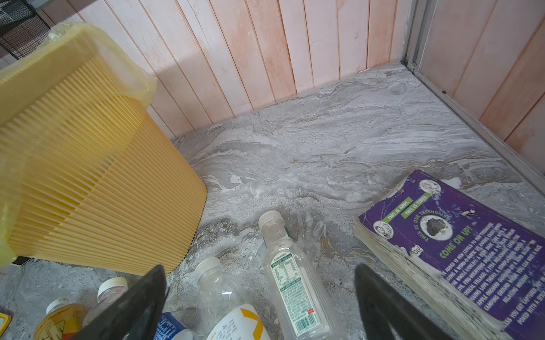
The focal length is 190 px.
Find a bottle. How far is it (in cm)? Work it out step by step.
Pixel: (301, 301)
Edges: (271, 291), (315, 270)
Span in pixels = sqrt((315 - 271)^2 + (291 - 270)^2) = 49 px
Real span ≈ 5.6 cm
Depth = focal length * real span / span in pixels = 190 * 5.6 / 49 = 21.7 cm
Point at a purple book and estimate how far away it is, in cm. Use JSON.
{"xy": [466, 250], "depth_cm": 20.4}
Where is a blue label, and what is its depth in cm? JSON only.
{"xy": [169, 326], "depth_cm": 24.5}
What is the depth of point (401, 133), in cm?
34.2
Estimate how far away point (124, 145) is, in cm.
25.1
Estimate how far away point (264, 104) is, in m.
0.576
